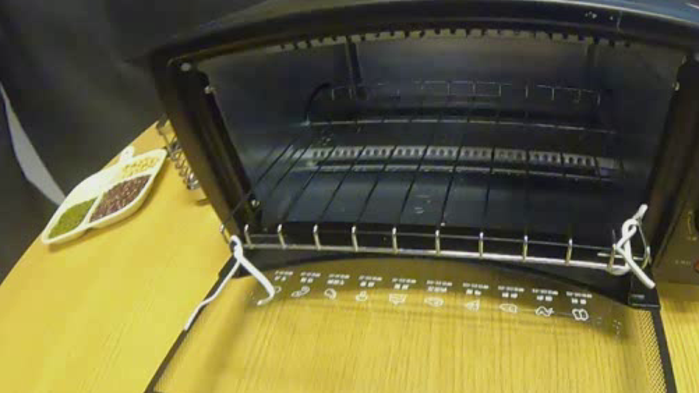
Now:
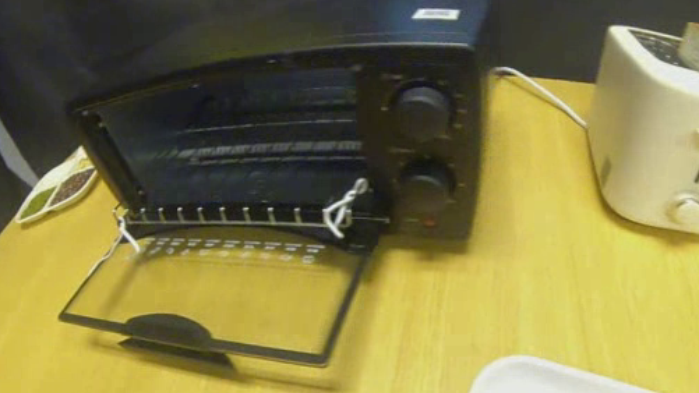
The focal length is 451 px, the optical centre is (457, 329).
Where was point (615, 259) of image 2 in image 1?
out of view
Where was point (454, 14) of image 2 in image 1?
out of view
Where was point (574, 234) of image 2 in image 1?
out of view
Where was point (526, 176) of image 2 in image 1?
out of view
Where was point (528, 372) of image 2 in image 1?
out of view
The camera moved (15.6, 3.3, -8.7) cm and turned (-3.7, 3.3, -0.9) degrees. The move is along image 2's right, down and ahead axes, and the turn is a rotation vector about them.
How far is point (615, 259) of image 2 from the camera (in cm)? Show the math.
Match in image 1: out of view, so can't triangulate
Depth ~ 36.0 cm
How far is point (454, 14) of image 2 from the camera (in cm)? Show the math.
Match in image 1: out of view, so can't triangulate
Depth ~ 24.1 cm
